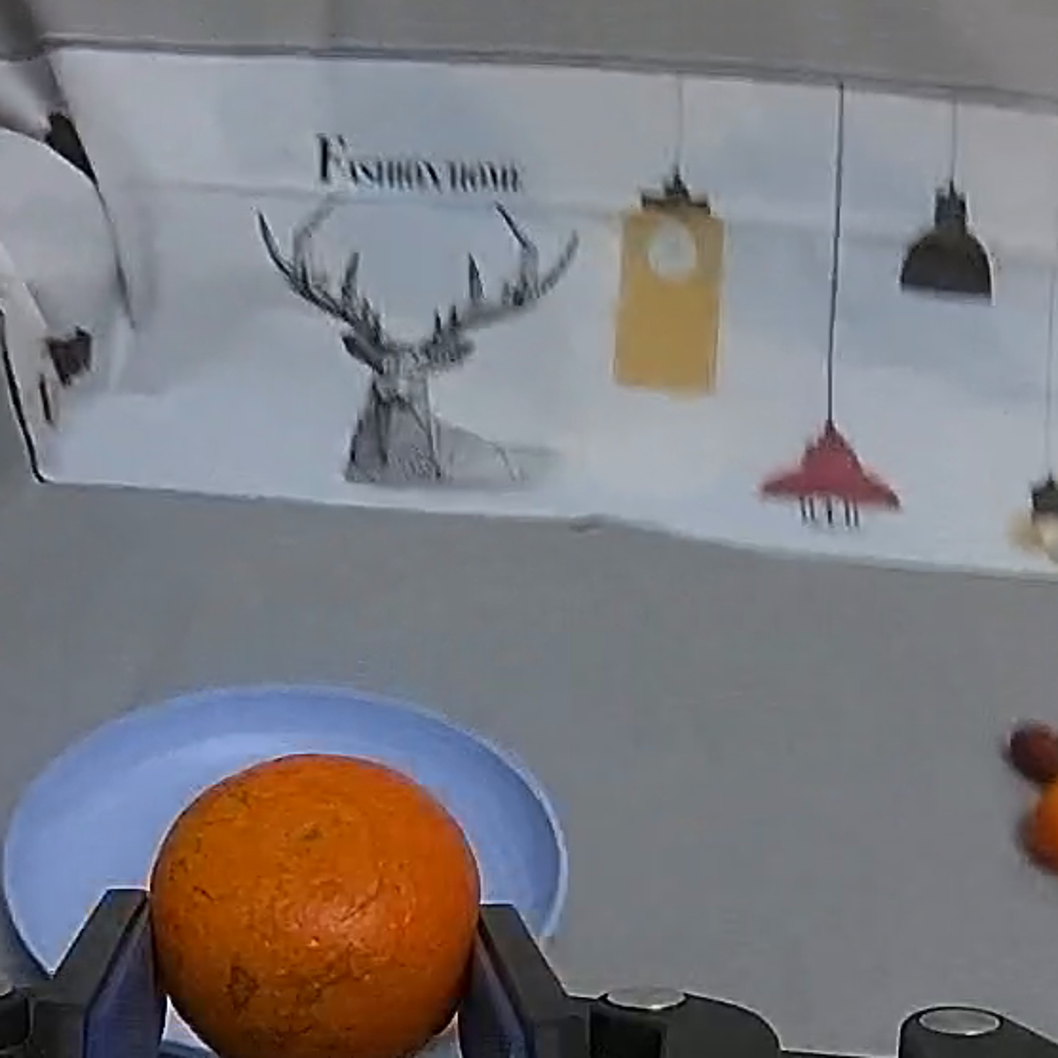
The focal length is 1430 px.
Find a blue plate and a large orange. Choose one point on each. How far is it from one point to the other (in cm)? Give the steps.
Blue plate: pixel (90, 831), depth ≈ 53.3 cm
Large orange: pixel (310, 899), depth ≈ 12.8 cm
Difference across the image ≈ 10.5 cm
Depth difference = 53.3 − 12.8 = 40.5 cm
Straight-line distance = √(difference across the image² + depth difference²) = √(10.5² + 40.5²) = 41.8 cm
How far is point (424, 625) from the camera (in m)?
0.683
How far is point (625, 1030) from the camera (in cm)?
10.0
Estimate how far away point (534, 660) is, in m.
0.654
